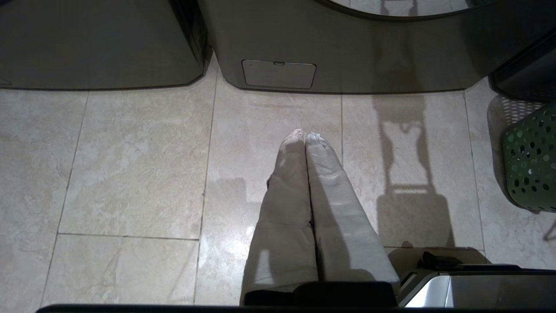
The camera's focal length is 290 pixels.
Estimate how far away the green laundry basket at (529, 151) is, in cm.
65.2
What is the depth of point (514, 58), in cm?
67.6
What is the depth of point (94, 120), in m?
0.73
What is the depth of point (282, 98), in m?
0.75
